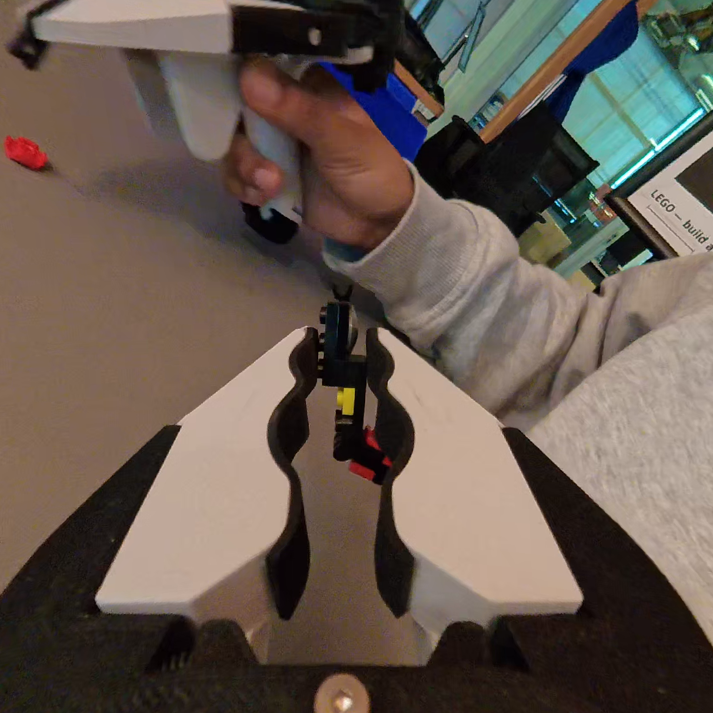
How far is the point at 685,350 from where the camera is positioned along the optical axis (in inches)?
10.57

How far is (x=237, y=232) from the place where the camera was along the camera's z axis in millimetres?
310

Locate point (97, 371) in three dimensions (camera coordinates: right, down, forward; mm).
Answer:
(-95, 6, 171)

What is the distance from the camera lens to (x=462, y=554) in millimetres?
69

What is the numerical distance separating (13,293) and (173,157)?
0.181 m

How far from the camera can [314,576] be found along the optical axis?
177 mm

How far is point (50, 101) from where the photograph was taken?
25.9 cm

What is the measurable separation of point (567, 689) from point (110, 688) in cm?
5.3

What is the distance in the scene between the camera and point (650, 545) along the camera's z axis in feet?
0.704

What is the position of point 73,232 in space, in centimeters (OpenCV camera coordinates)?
(-12.4, -5.3, 20.8)

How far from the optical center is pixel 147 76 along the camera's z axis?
21.1 centimetres

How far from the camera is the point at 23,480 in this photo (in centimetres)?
13.1

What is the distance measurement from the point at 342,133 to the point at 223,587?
0.757ft

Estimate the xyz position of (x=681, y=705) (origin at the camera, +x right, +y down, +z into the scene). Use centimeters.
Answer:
(3.7, 4.0, 5.2)

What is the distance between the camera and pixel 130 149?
28.5 centimetres

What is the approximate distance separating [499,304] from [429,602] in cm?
28.2
